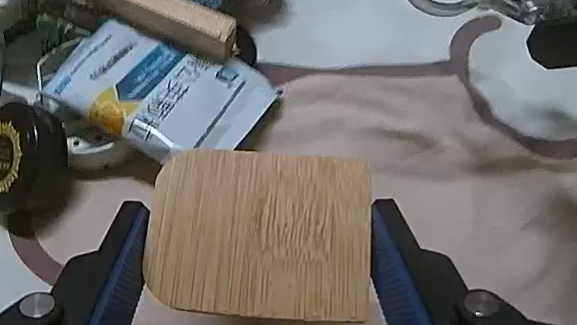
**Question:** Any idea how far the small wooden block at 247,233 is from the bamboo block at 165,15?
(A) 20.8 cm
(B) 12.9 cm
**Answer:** (B) 12.9 cm

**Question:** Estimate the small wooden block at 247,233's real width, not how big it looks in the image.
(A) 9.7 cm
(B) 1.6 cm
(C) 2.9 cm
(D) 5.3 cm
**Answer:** (D) 5.3 cm

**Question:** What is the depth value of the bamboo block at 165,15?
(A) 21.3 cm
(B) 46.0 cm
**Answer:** (A) 21.3 cm

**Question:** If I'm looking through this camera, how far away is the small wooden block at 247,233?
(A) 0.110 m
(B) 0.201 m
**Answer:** (A) 0.110 m

